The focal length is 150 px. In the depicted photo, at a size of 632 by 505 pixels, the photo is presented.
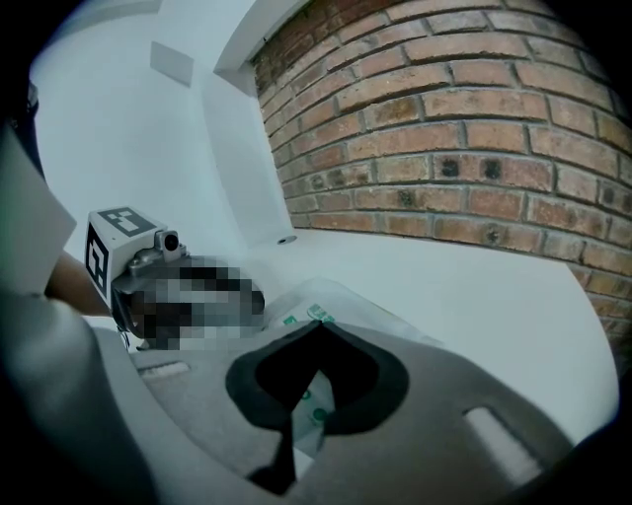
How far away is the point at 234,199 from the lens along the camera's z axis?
17.69 inches

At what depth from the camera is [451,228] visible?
24.4 cm

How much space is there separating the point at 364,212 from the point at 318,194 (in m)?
0.156

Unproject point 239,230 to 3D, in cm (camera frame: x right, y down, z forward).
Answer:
(-27.6, -6.8, 48.3)

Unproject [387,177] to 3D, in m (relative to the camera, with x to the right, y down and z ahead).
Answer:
(0.148, -0.157, 0.288)

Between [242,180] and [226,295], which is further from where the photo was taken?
[242,180]

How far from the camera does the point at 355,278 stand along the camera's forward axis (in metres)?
0.258

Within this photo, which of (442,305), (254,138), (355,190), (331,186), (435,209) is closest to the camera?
(442,305)

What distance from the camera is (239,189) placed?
451 mm

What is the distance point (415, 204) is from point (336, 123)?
264 millimetres

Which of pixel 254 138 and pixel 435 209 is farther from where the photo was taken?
pixel 254 138

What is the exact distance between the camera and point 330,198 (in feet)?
1.368

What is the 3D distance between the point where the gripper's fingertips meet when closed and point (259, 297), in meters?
0.055

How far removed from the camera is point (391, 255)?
0.285 m

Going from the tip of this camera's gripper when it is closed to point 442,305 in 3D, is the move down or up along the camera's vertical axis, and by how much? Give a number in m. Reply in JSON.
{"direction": "down", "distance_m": 0.023}

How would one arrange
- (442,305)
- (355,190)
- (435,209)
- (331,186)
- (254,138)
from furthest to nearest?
(254,138), (331,186), (355,190), (435,209), (442,305)

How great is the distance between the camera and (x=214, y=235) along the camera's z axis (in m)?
0.439

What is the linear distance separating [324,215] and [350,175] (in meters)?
0.154

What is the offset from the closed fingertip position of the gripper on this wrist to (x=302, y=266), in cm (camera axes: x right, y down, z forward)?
(-2.9, -1.5, 22.3)

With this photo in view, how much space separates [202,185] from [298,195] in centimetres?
32.0

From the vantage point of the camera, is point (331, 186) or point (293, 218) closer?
point (331, 186)

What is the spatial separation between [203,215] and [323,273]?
0.432 m

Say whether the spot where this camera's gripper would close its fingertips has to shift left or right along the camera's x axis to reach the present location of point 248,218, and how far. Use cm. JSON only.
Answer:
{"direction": "left", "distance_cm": 24.1}

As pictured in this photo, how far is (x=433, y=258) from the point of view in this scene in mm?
242

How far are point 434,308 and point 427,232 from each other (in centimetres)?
18.6

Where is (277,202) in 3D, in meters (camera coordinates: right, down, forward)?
(-0.157, -0.181, 0.549)

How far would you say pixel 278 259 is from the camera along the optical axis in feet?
1.265
